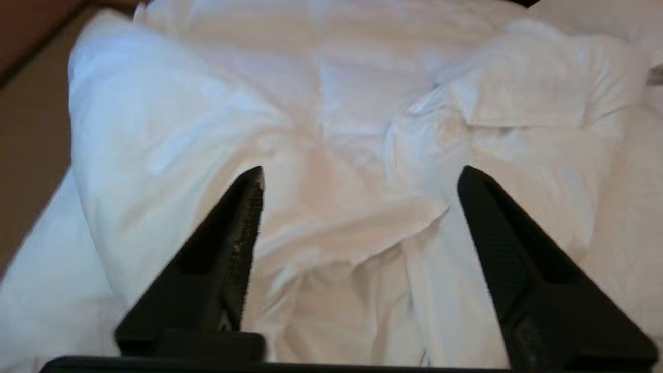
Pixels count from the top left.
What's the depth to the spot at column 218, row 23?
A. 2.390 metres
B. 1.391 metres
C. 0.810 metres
C

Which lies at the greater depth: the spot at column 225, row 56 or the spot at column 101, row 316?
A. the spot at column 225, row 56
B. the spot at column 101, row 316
A

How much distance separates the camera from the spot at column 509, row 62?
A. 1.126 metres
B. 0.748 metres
B

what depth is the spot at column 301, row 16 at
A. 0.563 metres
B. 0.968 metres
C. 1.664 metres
B

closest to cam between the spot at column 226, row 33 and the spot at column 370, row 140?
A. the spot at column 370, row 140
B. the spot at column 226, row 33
A

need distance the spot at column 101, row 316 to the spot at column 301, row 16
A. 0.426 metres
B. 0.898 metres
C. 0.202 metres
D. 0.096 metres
B

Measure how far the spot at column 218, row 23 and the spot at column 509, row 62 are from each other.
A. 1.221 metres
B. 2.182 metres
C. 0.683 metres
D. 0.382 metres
C

